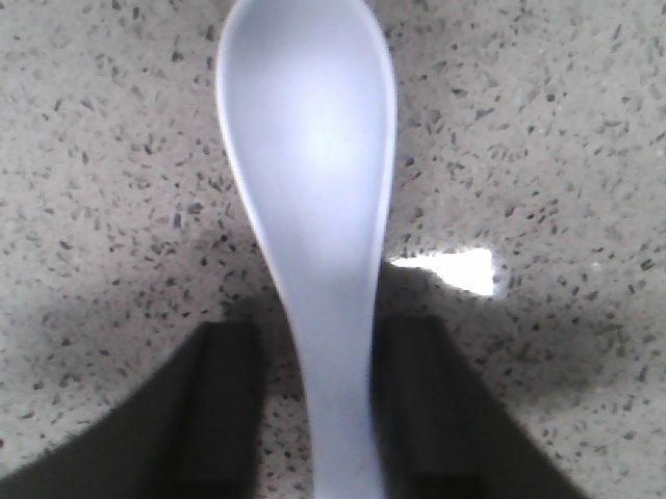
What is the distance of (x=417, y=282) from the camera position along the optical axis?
0.13 metres

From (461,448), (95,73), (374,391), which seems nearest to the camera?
(461,448)

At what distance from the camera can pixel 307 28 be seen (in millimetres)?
107

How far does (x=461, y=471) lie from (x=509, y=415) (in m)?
0.01

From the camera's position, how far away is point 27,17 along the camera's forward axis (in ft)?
0.41

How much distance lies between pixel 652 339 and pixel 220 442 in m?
0.12

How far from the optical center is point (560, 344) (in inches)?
5.23

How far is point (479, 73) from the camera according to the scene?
4.90 inches

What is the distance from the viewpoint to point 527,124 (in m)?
0.13

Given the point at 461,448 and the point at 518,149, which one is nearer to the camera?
the point at 461,448

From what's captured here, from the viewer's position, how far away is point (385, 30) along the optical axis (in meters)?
0.12

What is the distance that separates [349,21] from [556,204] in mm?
68

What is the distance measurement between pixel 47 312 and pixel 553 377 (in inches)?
5.19

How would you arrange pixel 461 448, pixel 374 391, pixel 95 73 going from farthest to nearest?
1. pixel 95 73
2. pixel 374 391
3. pixel 461 448

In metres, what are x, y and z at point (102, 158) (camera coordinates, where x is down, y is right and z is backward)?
(-0.017, -0.054, -0.128)

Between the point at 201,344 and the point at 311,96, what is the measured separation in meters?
0.06

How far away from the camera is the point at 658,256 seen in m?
0.13

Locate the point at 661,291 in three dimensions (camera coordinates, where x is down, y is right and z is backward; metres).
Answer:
(0.016, 0.086, -0.131)

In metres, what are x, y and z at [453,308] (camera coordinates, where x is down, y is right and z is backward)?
(0.020, 0.033, -0.130)

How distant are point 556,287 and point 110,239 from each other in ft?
0.37

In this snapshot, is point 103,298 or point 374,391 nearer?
point 374,391

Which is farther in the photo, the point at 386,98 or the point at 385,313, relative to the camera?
the point at 385,313

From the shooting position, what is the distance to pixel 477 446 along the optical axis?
69 millimetres
